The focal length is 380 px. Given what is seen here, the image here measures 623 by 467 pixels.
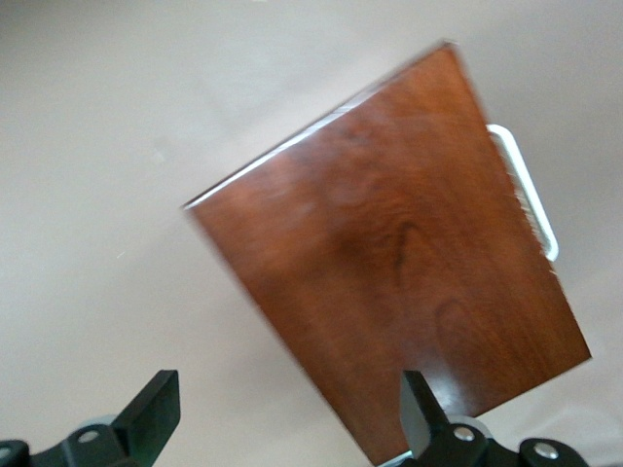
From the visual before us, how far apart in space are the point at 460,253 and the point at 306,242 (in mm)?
140

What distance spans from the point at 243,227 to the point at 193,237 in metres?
0.243

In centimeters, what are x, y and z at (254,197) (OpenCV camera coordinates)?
(-5.1, -3.4, 32.0)

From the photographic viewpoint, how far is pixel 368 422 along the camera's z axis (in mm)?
388

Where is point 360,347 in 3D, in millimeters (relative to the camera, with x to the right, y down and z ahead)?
(44, 106, 363)

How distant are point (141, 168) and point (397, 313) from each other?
15.23 inches

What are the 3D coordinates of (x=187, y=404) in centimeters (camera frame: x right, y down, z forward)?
(-21.1, 27.6, 62.1)

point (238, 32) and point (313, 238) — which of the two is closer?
point (313, 238)

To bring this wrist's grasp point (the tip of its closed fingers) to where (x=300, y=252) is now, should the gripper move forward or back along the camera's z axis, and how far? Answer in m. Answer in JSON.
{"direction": "forward", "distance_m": 0.170}

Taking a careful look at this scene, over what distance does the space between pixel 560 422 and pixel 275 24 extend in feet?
2.586

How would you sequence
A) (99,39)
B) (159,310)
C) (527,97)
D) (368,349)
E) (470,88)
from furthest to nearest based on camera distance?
(159,310) → (527,97) → (99,39) → (368,349) → (470,88)

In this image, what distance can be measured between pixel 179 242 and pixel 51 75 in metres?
0.264

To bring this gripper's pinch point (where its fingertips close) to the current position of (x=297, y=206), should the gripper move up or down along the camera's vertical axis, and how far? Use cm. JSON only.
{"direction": "up", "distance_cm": 8.9}

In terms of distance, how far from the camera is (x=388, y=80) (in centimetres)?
29.9

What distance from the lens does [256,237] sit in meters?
0.330

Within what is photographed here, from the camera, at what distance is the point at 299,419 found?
63.8cm

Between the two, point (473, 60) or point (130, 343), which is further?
point (130, 343)

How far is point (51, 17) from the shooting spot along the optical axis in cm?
45.6

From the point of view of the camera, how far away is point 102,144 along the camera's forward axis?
0.499 meters

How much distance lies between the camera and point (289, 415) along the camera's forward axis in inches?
25.02

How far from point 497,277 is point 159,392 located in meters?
0.312

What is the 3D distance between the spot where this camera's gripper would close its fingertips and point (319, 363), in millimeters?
211

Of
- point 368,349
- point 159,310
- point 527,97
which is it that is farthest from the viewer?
point 159,310

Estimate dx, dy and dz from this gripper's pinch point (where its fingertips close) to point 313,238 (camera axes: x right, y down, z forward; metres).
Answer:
(0.010, -0.061, 0.167)

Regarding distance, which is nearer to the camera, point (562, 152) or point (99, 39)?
point (99, 39)

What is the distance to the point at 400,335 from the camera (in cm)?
36.1

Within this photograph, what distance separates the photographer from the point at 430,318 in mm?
357
